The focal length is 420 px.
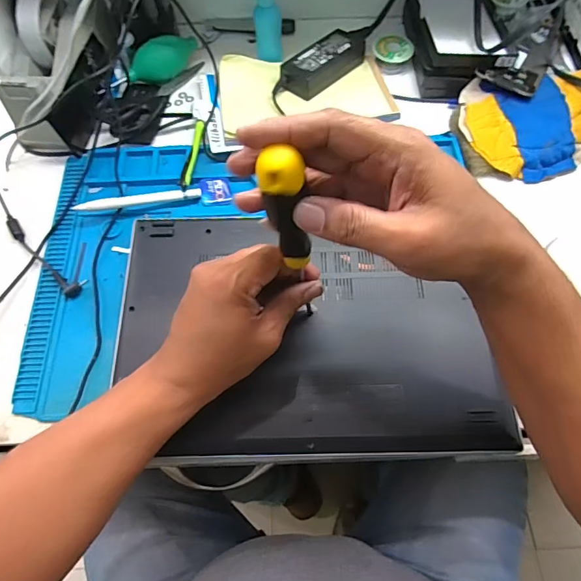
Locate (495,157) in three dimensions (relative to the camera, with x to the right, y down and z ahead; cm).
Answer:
(24.1, -15.5, 49.2)

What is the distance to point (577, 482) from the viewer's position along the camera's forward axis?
0.879 feet

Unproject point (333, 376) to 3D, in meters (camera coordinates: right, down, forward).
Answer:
(0.039, 0.078, 0.381)

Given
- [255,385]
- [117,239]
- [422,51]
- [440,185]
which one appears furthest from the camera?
[422,51]

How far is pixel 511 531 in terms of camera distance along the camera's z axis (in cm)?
49.4

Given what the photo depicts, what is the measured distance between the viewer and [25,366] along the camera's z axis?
16.27 inches

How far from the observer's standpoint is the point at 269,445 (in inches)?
14.45

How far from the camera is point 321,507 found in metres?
1.00

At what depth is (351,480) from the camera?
1.03 m

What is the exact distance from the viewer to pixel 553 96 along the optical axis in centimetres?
51.7

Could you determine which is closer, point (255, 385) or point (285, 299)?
point (285, 299)

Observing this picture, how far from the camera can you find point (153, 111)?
54.0 centimetres

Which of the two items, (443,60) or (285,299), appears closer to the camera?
(285,299)

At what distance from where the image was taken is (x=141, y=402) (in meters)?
0.29

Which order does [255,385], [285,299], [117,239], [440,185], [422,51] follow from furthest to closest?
[422,51] → [117,239] → [255,385] → [285,299] → [440,185]

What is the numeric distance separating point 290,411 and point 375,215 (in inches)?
8.39

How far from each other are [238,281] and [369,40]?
458mm

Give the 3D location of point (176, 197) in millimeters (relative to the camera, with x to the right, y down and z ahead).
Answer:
(-131, -107, 481)

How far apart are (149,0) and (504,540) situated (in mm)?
781

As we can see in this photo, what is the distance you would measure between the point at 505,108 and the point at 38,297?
585 mm

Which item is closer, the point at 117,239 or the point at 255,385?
the point at 255,385

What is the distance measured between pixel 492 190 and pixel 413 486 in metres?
0.38

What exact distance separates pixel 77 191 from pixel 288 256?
12.60 inches
